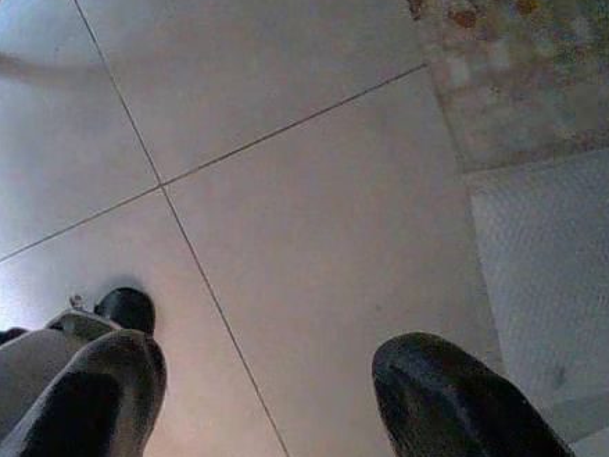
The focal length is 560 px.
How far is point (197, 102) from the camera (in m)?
0.61
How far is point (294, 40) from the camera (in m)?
0.62
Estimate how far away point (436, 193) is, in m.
0.66
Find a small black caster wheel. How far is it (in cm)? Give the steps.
Position in the image: (129, 307)
Endpoints: (106, 296), (155, 321)
Size in pixels = √((155 − 106)² + (321 − 296)²) = 55 px
Real size ≈ 5.9 cm
Depth = focal length × real size / size in pixels = 560 × 5.9 / 55 = 60.1 cm
